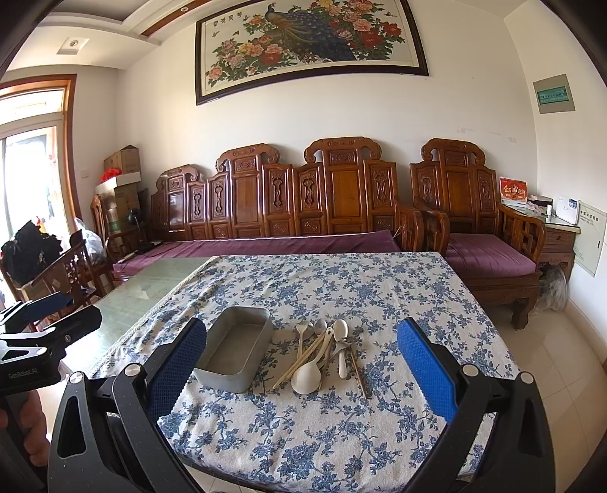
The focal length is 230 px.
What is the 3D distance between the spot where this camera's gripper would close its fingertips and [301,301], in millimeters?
521

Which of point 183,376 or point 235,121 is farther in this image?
point 235,121

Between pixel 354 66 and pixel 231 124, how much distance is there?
1019 millimetres

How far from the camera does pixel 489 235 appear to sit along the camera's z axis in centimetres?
119.2

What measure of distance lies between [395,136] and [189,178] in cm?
163.9

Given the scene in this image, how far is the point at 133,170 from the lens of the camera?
1.76m

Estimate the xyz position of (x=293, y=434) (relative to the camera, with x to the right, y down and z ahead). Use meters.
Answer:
(-0.013, 0.274, 0.283)

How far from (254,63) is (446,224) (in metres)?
1.72

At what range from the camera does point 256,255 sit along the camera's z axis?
1331mm

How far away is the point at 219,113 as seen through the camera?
153.0cm

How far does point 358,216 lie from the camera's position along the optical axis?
1492mm

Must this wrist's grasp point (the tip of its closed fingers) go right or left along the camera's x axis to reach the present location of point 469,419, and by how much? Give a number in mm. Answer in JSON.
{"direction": "right", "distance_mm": 48}

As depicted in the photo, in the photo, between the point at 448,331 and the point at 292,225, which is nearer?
the point at 448,331

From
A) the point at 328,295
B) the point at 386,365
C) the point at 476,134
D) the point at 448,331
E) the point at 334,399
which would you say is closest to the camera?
the point at 334,399

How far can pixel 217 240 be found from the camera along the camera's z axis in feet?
5.58

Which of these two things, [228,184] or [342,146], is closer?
[342,146]

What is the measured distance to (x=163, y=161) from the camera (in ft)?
5.82

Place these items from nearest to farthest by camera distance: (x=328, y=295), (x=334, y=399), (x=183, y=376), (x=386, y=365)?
(x=183, y=376) < (x=334, y=399) < (x=386, y=365) < (x=328, y=295)

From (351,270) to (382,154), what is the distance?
105.4cm

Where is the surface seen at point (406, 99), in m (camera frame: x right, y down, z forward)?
(0.718, -1.080, 1.233)

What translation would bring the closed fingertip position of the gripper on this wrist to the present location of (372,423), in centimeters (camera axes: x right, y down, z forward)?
(10.9, 22.4, 15.4)

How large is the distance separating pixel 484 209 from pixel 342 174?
105.6 centimetres

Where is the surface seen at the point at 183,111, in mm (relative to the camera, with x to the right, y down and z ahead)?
(-1042, -1271, 1566)

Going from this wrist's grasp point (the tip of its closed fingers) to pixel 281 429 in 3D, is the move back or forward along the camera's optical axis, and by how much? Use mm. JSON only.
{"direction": "forward", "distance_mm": 163}

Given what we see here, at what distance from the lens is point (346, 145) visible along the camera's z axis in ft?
4.65

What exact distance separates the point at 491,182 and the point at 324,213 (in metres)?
1.28

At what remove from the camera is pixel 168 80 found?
57.59 inches
